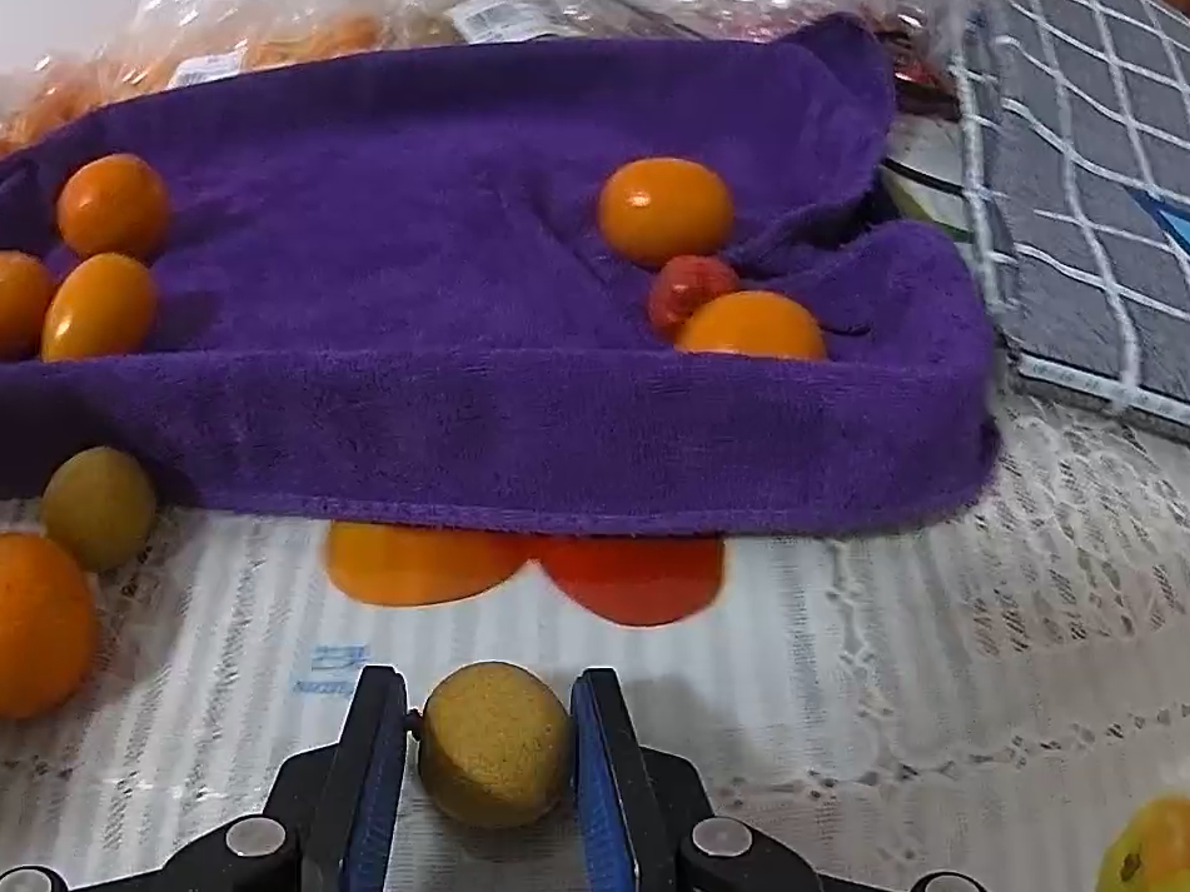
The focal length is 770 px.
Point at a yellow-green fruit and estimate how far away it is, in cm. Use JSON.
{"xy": [497, 729], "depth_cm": 10.6}
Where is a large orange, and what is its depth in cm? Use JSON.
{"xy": [10, 623], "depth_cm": 12.6}
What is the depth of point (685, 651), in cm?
13.5
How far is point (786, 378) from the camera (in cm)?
12.6
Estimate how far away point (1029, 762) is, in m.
0.106
